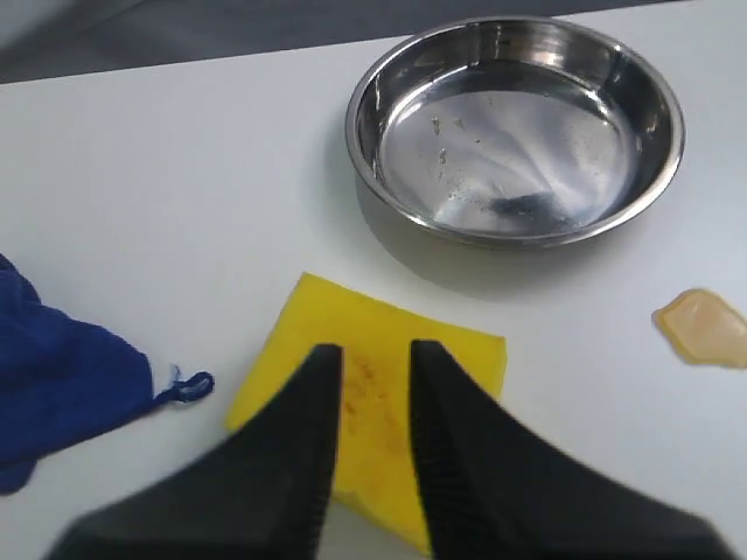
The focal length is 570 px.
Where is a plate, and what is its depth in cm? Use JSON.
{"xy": [514, 130], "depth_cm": 47.0}
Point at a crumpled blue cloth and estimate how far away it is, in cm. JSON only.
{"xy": [58, 386], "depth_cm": 37.3}
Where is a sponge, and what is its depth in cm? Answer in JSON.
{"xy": [376, 379], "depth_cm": 29.3}
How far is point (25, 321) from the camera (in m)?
0.38
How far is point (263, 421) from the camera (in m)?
0.08
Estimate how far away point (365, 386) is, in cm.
29.2
